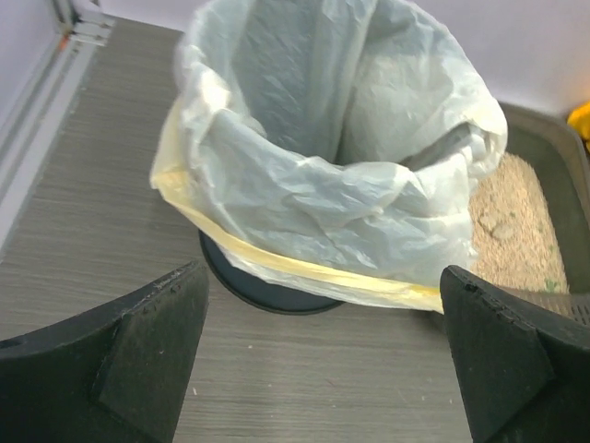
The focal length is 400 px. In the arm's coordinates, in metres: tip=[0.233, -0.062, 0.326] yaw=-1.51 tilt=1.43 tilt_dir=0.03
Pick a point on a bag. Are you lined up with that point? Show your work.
Bag: pixel (334, 142)
Where the gripper would land, going straight down: (252, 396)
Gap right in the image ≈ 0.054 m
Gap up in the image ≈ 0.246 m
Image right, in the arm's axes = (cos(yaw), sin(yaw)) = (cos(-1.51), sin(-1.51)) = (0.061, -0.998)
Image up, in the arm's axes = (-sin(yaw), cos(yaw)) = (0.998, 0.061)
Move = gap right × image right + gap up × image up = 0.054 × (0.061, -0.998) + 0.246 × (0.998, 0.061) = (0.249, -0.039) m
New position = tip + move = (0.233, -0.062) + (0.249, -0.039) = (0.482, -0.101) m
Length of the move = √(0.249² + (-0.039)²) = 0.252 m
Lined up (within 0.02 m)? 0.252 ≥ 0.02, so no
